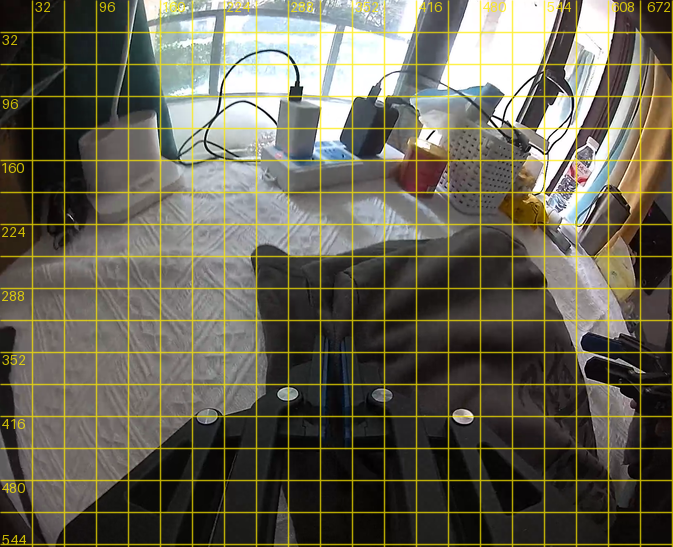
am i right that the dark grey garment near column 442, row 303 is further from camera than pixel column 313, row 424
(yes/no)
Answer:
Yes.
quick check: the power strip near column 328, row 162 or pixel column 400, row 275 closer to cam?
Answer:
Pixel column 400, row 275.
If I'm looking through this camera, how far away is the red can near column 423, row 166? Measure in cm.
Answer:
27 cm.
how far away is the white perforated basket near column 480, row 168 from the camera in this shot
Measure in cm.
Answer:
25 cm.
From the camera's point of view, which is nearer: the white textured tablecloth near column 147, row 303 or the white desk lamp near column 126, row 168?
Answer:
The white textured tablecloth.
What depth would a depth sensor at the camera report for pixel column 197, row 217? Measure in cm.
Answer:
20 cm.
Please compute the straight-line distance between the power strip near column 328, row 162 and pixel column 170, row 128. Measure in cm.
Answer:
20 cm.
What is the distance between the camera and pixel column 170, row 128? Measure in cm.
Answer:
22 cm.
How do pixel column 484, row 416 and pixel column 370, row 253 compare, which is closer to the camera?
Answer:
Pixel column 484, row 416.
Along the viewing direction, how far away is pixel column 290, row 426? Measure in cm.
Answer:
7 cm.
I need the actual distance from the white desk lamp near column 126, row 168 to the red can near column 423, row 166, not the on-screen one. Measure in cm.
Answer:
32 cm.
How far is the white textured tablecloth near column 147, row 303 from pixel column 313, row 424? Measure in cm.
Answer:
14 cm.
